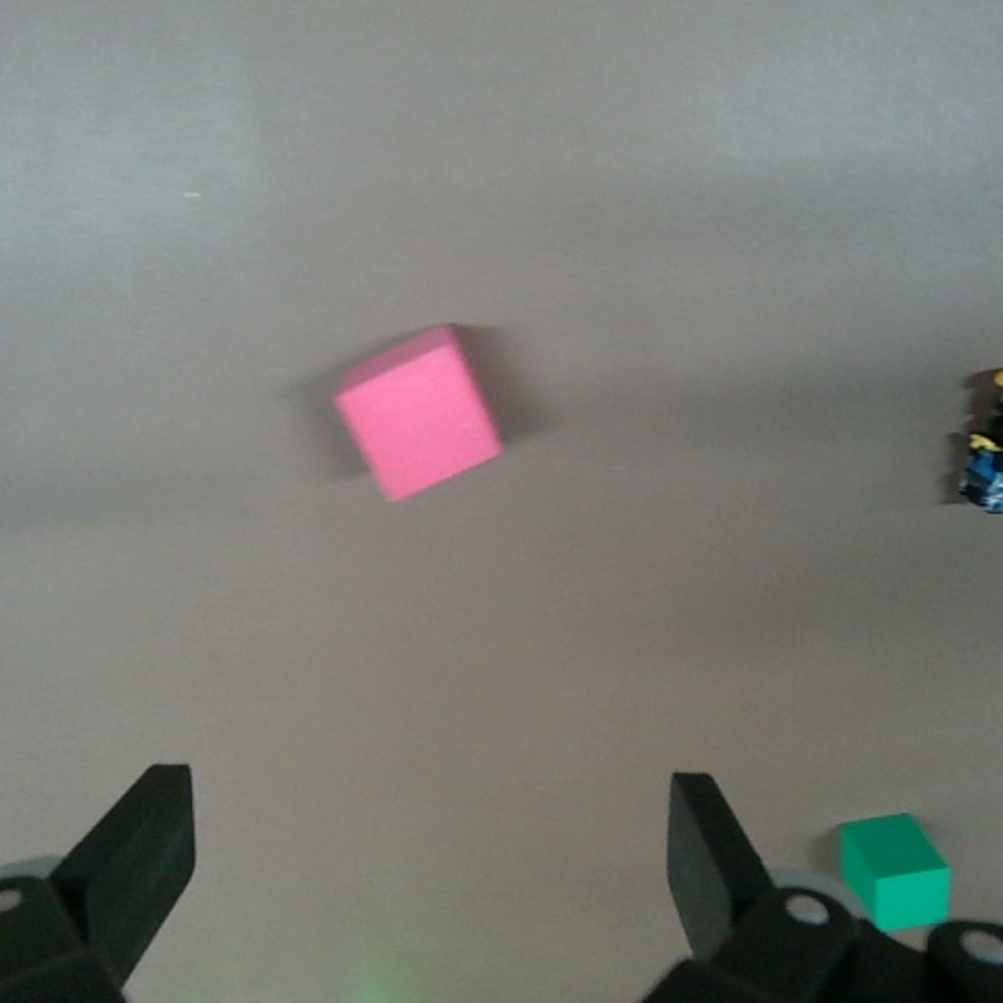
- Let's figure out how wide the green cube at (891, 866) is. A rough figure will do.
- 7 centimeters
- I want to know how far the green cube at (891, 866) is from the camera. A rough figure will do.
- 53 centimeters
